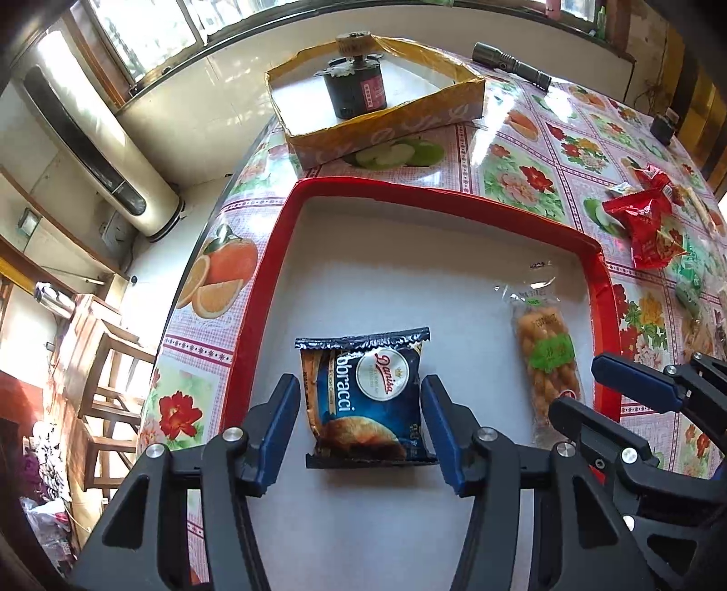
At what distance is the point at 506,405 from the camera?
0.127m

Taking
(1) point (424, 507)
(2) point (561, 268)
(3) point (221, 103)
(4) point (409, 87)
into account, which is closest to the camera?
(1) point (424, 507)

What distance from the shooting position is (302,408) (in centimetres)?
13.3

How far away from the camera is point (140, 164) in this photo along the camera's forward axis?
1106 millimetres

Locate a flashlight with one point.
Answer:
[513, 63]

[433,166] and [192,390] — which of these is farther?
[433,166]

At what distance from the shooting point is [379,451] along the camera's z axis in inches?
4.43

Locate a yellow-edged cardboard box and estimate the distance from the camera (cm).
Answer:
[386,122], 18.6 cm

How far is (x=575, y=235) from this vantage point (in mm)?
134

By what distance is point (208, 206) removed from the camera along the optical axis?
57.94 inches

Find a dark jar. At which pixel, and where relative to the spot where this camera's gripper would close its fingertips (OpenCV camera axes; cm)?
(355,91), offset (-0.5, -23.8, 7.6)

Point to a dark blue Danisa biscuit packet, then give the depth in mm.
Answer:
(368, 400), 119 mm

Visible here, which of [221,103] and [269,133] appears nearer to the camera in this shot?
[269,133]

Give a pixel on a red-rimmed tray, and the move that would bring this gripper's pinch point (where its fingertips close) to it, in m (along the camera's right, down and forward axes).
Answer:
[268,282], offset (-0.046, -0.047, 0.006)

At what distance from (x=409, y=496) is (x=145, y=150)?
2082 mm

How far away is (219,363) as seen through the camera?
0.504 feet

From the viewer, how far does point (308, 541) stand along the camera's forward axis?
109 mm

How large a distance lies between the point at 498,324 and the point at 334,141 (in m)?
0.176

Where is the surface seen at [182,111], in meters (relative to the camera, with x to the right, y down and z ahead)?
(-0.976, -1.079, 1.020)

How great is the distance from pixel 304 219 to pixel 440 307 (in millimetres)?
92

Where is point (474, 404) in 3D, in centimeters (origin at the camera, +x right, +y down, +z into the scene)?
(5.9, 5.0, 13.0)

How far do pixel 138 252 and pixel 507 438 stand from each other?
2.158m
